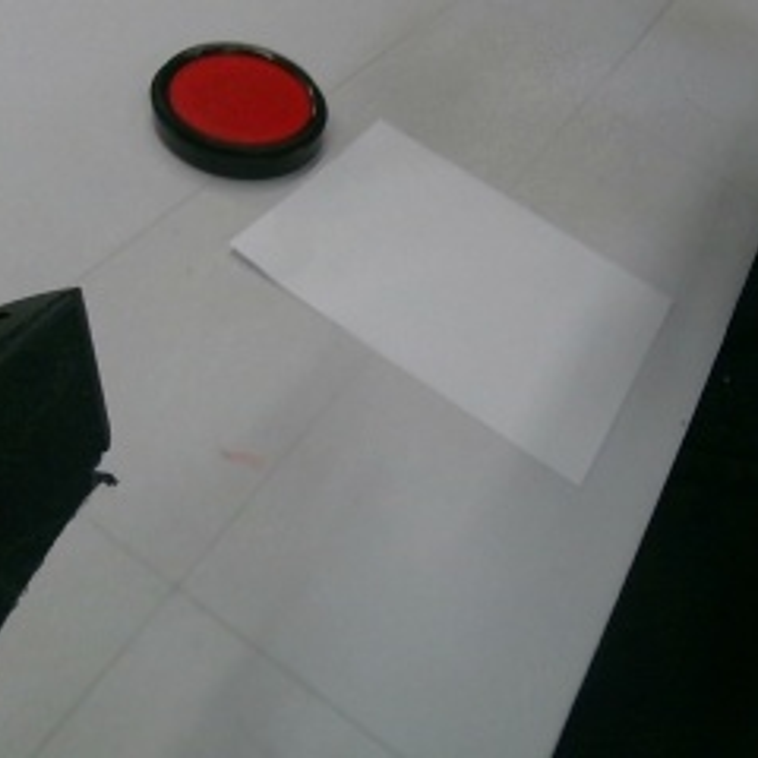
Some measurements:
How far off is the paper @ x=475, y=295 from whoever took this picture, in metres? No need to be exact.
0.26 metres from the camera.

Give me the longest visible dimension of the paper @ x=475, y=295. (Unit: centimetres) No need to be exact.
About 15 centimetres, I think.

